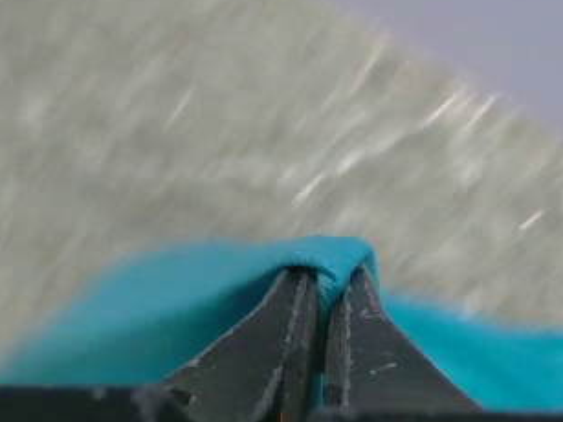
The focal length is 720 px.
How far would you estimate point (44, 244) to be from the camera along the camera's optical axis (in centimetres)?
40.0

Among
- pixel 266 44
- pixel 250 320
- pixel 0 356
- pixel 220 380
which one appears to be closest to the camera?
pixel 220 380

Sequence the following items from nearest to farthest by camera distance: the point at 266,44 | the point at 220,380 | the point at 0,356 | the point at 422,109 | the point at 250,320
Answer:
the point at 220,380 → the point at 250,320 → the point at 0,356 → the point at 266,44 → the point at 422,109

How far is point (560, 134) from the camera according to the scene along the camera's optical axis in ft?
1.919

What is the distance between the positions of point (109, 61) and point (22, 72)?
0.165 feet

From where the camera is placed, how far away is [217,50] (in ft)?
1.585

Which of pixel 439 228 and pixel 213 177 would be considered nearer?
pixel 213 177

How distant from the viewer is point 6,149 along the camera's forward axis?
1.342 ft

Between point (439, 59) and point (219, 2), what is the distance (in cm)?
17.8

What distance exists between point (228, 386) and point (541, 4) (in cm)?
46.6

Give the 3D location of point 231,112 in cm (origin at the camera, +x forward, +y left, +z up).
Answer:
(47.1, 3.1, 6.4)

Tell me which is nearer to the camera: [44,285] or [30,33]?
[44,285]

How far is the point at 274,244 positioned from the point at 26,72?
0.577ft

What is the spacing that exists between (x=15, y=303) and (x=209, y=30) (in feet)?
0.706

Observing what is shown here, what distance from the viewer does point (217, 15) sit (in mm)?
492

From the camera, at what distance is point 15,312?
384 millimetres

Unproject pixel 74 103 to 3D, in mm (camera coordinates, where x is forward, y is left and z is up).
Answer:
(433, 120, 63)

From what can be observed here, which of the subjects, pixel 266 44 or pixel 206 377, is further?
pixel 266 44

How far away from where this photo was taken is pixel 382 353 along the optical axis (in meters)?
0.091

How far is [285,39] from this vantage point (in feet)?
1.666

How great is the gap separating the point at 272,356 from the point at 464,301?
424mm

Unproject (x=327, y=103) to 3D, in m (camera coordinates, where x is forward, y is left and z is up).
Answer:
(0.504, -0.033, 0.076)

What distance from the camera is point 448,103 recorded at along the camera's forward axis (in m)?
0.549
